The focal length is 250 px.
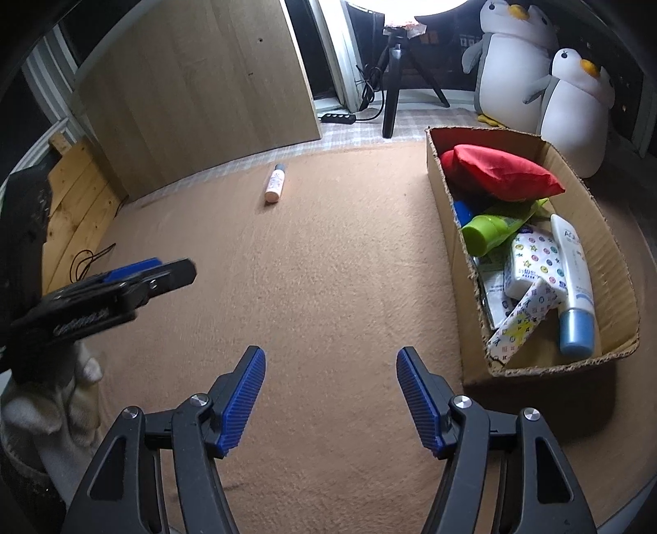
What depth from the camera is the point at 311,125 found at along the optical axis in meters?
0.363

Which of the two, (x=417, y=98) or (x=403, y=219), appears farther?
(x=417, y=98)

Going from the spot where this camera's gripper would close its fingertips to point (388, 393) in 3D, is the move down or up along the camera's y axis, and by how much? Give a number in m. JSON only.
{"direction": "down", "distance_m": 0.046}

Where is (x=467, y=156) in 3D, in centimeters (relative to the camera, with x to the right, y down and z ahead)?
(11.1, -10.4, 16.5)

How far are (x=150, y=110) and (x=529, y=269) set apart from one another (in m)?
0.648

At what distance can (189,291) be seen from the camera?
0.281 m

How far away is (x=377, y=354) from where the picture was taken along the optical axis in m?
0.195

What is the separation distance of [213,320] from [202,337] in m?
0.023

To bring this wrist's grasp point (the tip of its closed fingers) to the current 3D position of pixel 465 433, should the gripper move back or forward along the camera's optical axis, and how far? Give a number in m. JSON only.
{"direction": "back", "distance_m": 0.072}

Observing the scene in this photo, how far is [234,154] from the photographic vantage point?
0.416 metres

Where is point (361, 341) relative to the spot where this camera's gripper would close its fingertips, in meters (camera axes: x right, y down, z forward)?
(0.025, 0.010, 0.075)

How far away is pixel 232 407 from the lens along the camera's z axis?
7.3 cm

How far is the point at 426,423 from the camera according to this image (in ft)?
0.238

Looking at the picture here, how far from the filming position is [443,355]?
18.1cm

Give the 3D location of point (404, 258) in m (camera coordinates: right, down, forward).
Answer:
(0.069, -0.025, 0.231)

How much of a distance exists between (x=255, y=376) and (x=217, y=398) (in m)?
0.027

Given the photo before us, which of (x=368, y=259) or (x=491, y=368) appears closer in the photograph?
(x=491, y=368)

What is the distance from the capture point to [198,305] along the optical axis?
0.267 metres

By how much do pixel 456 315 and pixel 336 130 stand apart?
370mm

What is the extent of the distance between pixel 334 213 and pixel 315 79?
0.369m

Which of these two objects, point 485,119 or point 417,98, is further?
point 417,98

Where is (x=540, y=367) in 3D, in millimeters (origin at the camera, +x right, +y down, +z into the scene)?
(170, 67, 145)

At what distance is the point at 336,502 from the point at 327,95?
0.640 meters

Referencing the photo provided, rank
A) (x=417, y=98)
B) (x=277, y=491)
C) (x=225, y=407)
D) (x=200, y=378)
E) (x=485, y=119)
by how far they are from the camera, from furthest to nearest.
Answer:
(x=417, y=98) > (x=485, y=119) > (x=200, y=378) > (x=277, y=491) > (x=225, y=407)

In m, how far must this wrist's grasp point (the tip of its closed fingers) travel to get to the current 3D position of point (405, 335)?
0.090

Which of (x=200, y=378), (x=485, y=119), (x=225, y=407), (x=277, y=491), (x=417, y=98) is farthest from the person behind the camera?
(x=417, y=98)

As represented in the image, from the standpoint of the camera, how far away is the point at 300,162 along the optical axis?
35.3 cm
